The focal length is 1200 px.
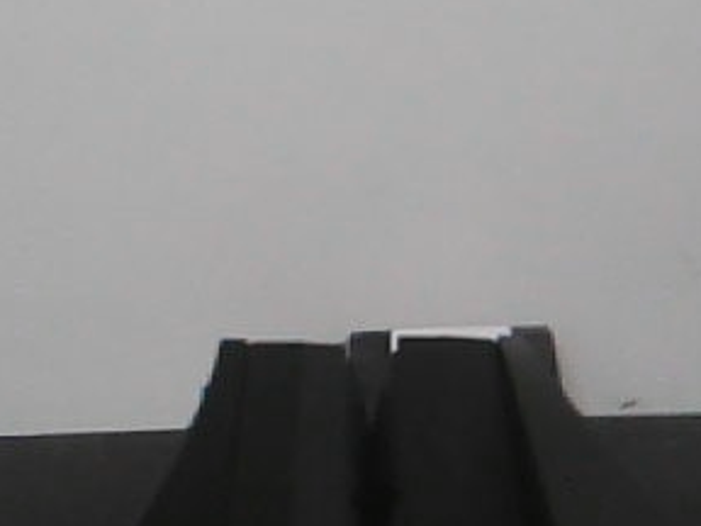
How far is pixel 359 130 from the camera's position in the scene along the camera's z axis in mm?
847

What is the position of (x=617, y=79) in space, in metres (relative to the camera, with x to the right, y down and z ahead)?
(0.187, -0.129, 0.834)

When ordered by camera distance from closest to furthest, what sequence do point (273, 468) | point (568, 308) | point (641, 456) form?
point (273, 468) → point (641, 456) → point (568, 308)

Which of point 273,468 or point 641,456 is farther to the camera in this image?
point 641,456

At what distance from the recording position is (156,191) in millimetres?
861

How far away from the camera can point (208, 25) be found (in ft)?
2.726

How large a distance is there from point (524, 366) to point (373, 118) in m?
0.741

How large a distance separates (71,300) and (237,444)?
0.805m

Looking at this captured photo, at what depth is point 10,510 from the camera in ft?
2.590

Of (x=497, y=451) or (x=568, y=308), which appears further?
(x=568, y=308)

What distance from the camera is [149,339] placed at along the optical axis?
0.889 m

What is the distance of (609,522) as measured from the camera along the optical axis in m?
0.088

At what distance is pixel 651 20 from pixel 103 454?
1.596ft

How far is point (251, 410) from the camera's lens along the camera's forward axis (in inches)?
4.12

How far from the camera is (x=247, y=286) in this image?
0.877m

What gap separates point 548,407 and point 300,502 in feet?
0.080

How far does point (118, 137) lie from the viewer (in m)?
0.852

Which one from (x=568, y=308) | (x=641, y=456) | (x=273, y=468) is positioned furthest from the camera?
(x=568, y=308)

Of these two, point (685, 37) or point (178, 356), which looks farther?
point (178, 356)

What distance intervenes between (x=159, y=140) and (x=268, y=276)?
0.412 ft

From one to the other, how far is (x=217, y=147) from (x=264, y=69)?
65mm

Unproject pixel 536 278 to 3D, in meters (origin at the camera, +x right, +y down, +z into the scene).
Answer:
(0.134, 0.011, 0.871)

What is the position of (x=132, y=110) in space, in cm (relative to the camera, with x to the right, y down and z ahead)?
(-15.4, -10.7, 84.7)
